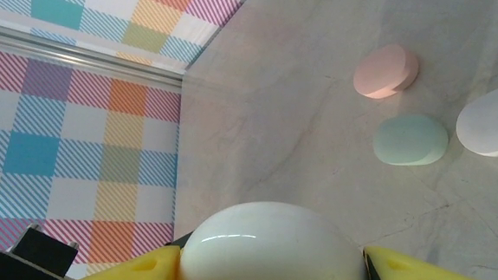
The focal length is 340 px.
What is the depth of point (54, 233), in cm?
68.4
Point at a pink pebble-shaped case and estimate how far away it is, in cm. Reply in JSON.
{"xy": [388, 69], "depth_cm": 30.1}
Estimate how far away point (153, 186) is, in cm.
82.3
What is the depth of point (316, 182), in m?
0.393
